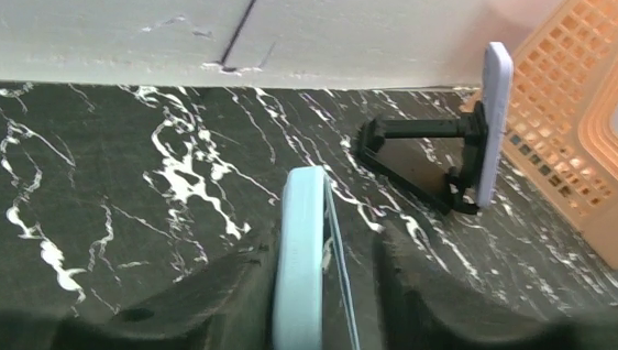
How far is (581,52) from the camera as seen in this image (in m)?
0.63

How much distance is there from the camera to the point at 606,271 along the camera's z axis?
2.023ft

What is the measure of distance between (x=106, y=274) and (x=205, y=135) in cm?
14.2

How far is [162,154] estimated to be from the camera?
0.32 meters

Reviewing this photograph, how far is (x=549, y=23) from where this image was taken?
2.135 feet

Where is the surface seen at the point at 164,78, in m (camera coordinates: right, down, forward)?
(-0.112, -0.075, 0.373)

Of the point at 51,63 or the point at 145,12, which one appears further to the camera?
the point at 145,12

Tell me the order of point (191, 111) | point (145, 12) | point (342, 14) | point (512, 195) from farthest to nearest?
1. point (512, 195)
2. point (342, 14)
3. point (191, 111)
4. point (145, 12)

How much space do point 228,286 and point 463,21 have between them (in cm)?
67.4

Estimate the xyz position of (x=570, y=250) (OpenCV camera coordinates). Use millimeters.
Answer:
(337, 97, 593)

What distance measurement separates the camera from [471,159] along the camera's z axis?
1.475ft

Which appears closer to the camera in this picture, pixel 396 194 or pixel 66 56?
pixel 66 56

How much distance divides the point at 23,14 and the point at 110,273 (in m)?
0.17

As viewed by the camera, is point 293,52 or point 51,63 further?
point 293,52

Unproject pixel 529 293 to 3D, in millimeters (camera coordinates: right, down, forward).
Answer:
(218, 117, 458)

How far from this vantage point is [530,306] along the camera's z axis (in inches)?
17.38

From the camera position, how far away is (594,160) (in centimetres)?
63.3

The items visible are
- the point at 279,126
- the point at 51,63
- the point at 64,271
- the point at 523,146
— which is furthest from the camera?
the point at 523,146

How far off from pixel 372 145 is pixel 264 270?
1.188 feet

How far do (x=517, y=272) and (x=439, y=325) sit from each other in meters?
0.46

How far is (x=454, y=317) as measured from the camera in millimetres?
72

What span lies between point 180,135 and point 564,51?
1.832 feet

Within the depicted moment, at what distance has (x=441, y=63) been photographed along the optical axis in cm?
73.9
